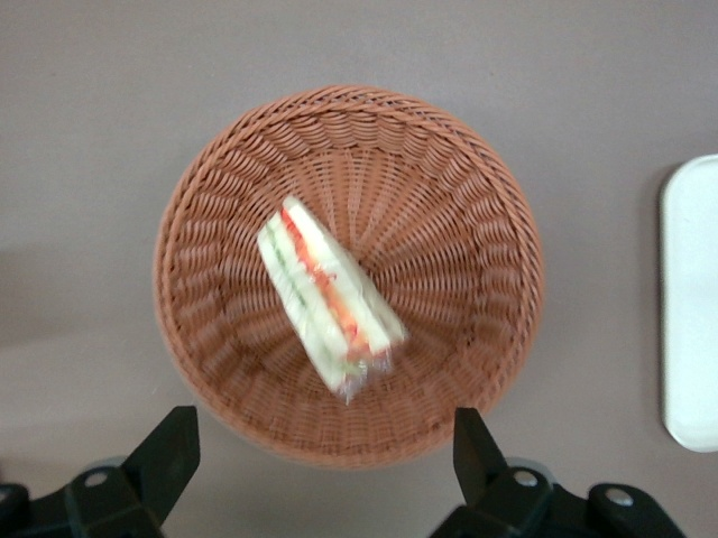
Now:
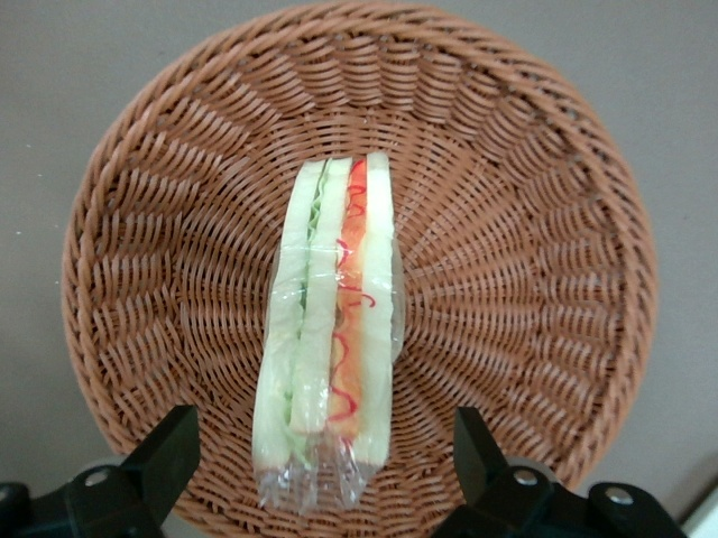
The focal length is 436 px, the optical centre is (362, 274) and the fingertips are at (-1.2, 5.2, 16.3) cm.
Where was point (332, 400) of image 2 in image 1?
[345, 334]
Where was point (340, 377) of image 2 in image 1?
[341, 321]
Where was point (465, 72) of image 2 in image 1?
[350, 115]
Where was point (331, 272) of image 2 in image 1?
[306, 278]
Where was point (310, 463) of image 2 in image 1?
[357, 371]
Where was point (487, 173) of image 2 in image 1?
[397, 163]
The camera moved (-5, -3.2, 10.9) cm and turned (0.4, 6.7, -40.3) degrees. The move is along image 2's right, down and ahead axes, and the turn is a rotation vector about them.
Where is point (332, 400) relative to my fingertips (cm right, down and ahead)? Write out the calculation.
In image 1: (345, 334)
Lens distortion: small
Corrected for the turn = (345, 334) rotated by (-0.4, -6.7, 40.3) degrees = (261, 295)
Disparity in y = 295 - 400 = -105 px
Pixels from centre = 295 - 274 = 21 px
Depth = (focal length × move down - pixels from centre × move ahead) / disparity = (436 × (-3.2) - 21 × 10.9) / (-105) = (-1395.2 - 228.9) / (-105) = -1624.1 / (-105) = 15.5 cm
Right of the camera = (x - centre x) × depth / focal length = (332 - 362) × 15.5 / 436 = -1.1 cm
Down from the camera = (y - centre y) × depth / focal length = (400 - 274) × 15.5 / 436 = 4.5 cm
From the fingertips = (right, down, depth) - fingertips = (-1.1, 4.5, 15.5) - (-1.2, 5.2, 16.3) = (0.1, -0.7, -0.8) cm
Between the fingers? yes
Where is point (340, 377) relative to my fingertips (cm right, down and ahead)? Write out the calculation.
In image 1: (341, 321)
Lens distortion: small
Corrected for the turn = (341, 321) rotated by (-0.4, -6.7, 40.3) degrees = (266, 282)
Disparity in y = 282 - 377 = -95 px
Pixels from centre = 282 - 274 = 8 px
Depth = (focal length × move down - pixels from centre × move ahead) / disparity = (436 × (-3.2) - 8 × 10.9) / (-95) = (-1395.2 - 87.2) / (-95) = -1482.4 / (-95) = 15.6 cm
Right of the camera = (x - centre x) × depth / focal length = (340 - 362) × 15.6 / 436 = -0.8 cm
Down from the camera = (y - centre y) × depth / focal length = (377 - 274) × 15.6 / 436 = 3.7 cm
From the fingertips = (right, down, depth) - fingertips = (-0.8, 3.7, 15.6) - (-1.2, 5.2, 16.3) = (0.4, -1.5, -0.7) cm
Between the fingers? maybe
